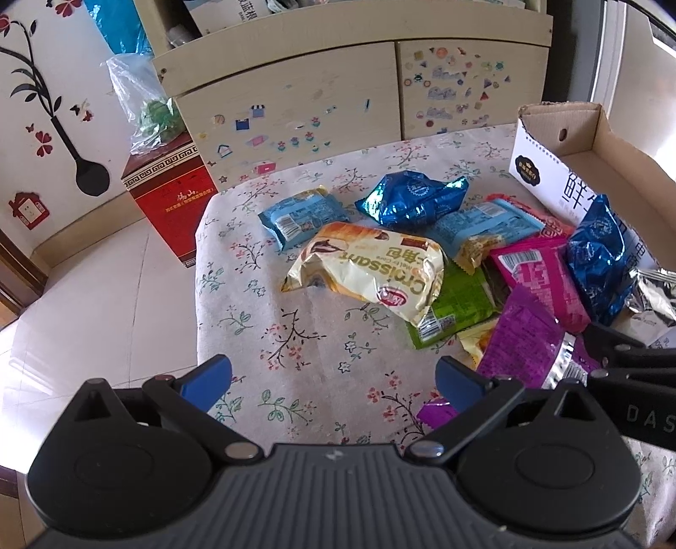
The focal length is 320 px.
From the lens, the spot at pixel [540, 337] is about six inches away.
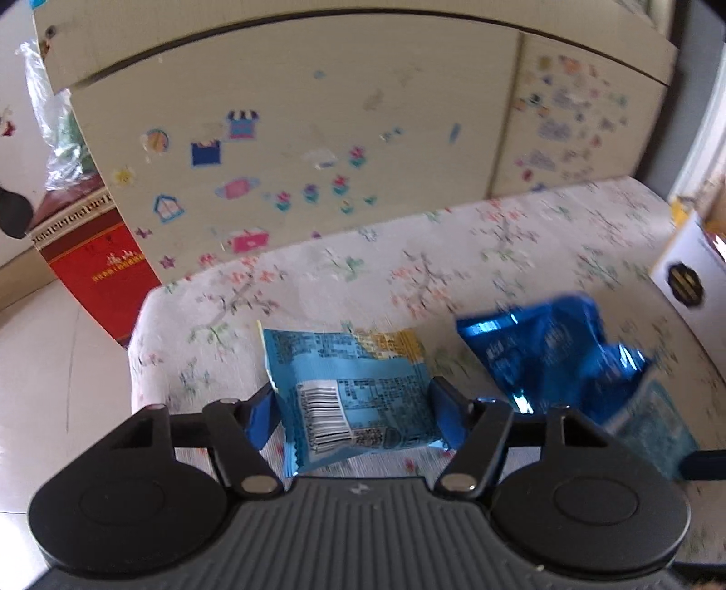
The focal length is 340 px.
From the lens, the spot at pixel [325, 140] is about seven inches away.
